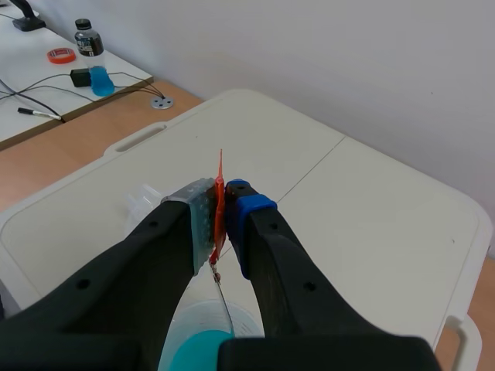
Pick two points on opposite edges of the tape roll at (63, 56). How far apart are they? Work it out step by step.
True size: about 10.2 cm
Edge pixels: (47, 56), (75, 56)
Size in the image = 75 - 47 = 28 px
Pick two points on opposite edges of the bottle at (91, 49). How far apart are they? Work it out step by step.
True size: about 23.0 cm
Edge pixels: (82, 19), (105, 96)
Size in the image = sqrt((105 - 82)^2 + (96 - 19)^2) = 80 px
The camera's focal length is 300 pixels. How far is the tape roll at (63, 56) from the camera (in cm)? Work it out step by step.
Depth = focal length * true size / size in the image = 300 * 10.2 / 28 = 109.3 cm
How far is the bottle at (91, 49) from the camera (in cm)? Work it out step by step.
Depth = focal length * true size / size in the image = 300 * 23.0 / 80 = 86.2 cm
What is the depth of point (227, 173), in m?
0.499
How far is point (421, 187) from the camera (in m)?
0.511
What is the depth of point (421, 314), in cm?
36.4
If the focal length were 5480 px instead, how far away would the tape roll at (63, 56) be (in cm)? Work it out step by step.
Depth = focal length * true size / size in the image = 5480 * 10.2 / 28 = 1996.3 cm
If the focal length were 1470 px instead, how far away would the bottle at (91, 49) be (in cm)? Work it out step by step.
Depth = focal length * true size / size in the image = 1470 * 23.0 / 80 = 422.6 cm
